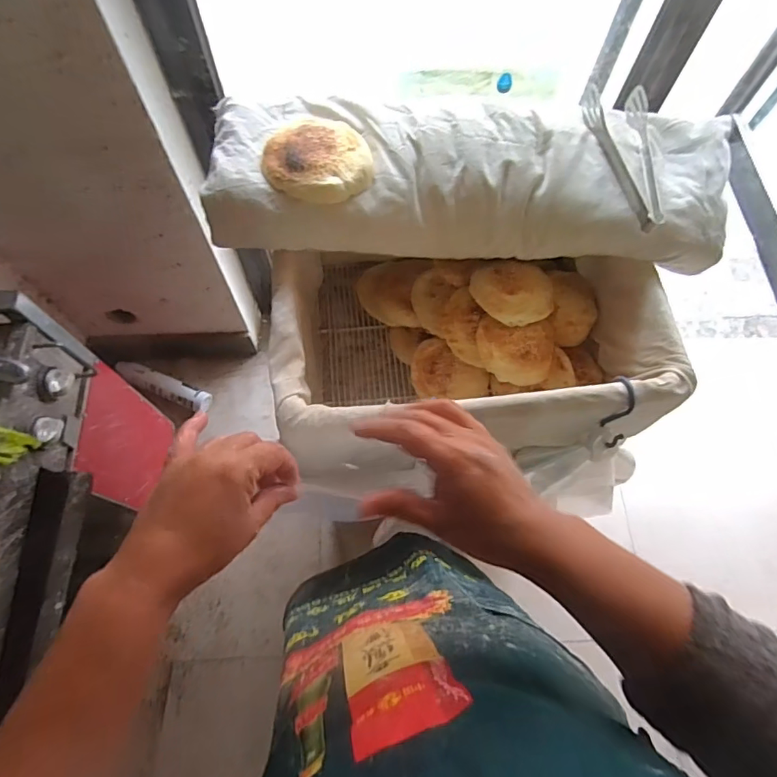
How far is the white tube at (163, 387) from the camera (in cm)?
136.1
